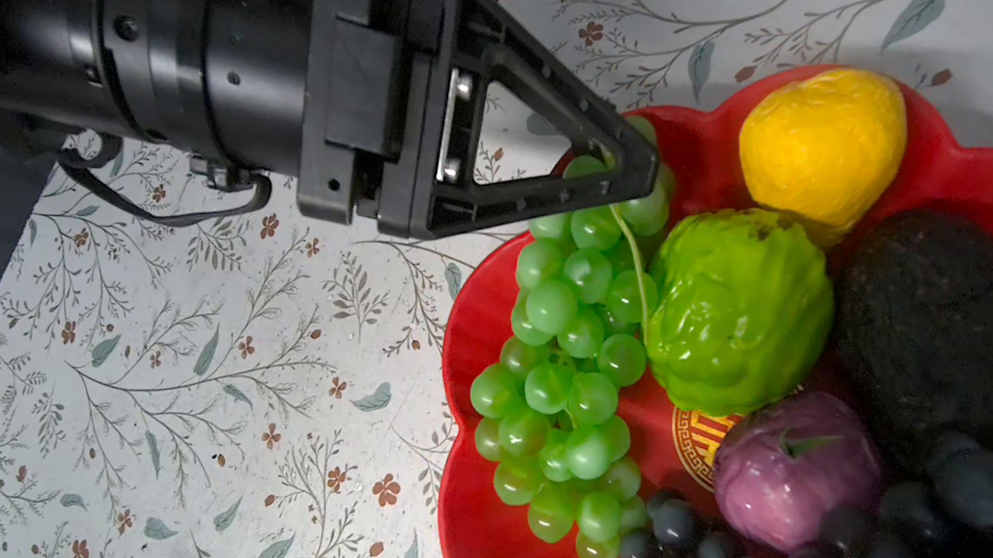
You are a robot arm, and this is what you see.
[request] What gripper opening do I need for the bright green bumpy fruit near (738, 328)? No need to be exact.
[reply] around 6 cm
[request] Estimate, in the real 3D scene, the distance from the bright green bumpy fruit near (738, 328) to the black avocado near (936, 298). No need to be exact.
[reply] around 6 cm
